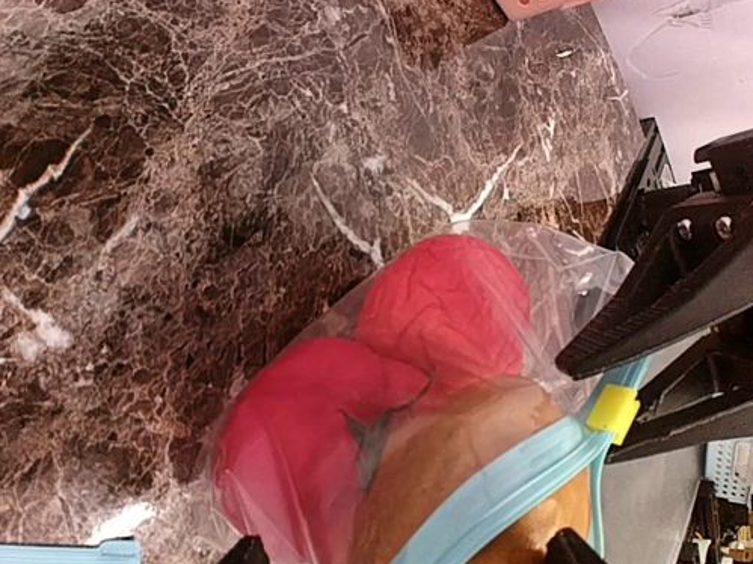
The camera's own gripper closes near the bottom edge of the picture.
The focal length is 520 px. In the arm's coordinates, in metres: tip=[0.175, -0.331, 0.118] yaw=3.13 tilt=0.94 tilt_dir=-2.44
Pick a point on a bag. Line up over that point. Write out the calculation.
Bag: pixel (406, 457)
Where the gripper would land: (408, 559)
Offset right in the image: about 0.010 m
Offset up in the image: about 0.018 m
Image right, in the arm's axes = (cos(yaw), sin(yaw)) = (cos(3.13), sin(3.13)) = (-1.000, 0.012)
Image up, in the arm's axes = (-sin(yaw), cos(yaw)) = (-0.012, -1.000)
Move = offset right * image right + offset up * image up = 0.010 * (-1.000, 0.012) + 0.018 * (-0.012, -1.000) = (-0.010, -0.018) m
Target = tip + move = (0.175, -0.331) + (-0.010, -0.018) = (0.165, -0.349) m
Length of the move = sqrt((-0.010)^2 + (-0.018)^2) = 0.021 m
Lined up to begin with (within 0.02 m)? 0.021 >= 0.02, so no
